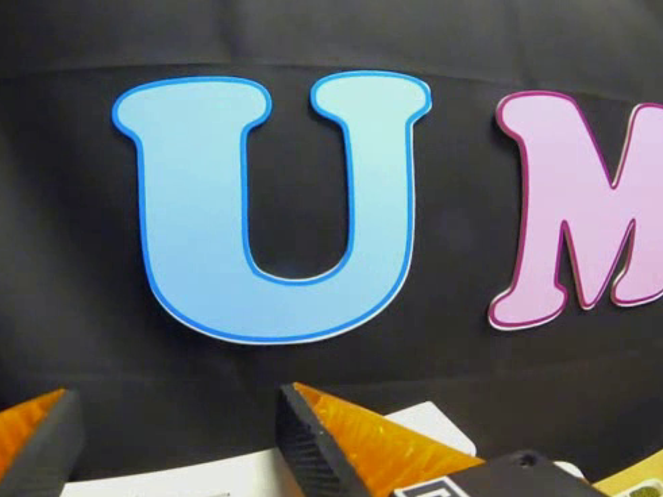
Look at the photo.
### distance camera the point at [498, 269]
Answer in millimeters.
approximately 457 mm

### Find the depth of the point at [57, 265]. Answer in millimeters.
approximately 378 mm

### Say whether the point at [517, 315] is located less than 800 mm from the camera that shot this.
yes

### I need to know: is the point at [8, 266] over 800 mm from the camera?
no

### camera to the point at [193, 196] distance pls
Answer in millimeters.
approximately 393 mm

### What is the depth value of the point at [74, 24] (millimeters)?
approximately 346 mm

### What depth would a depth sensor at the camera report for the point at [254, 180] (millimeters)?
approximately 402 mm

